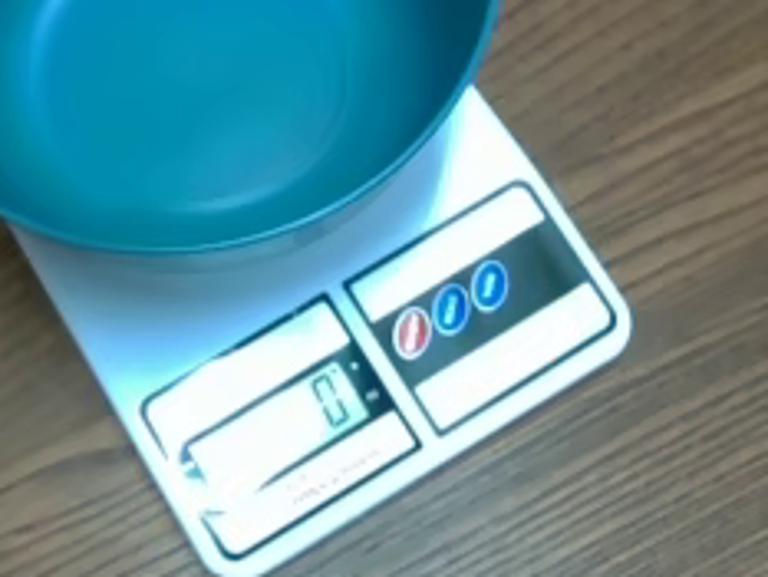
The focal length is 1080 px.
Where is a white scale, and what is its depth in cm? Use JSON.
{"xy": [318, 361], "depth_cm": 32.7}
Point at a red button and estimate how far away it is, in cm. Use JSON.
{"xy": [413, 324], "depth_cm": 32.9}
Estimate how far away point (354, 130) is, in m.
0.33
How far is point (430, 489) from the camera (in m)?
0.33
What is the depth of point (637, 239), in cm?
35.3
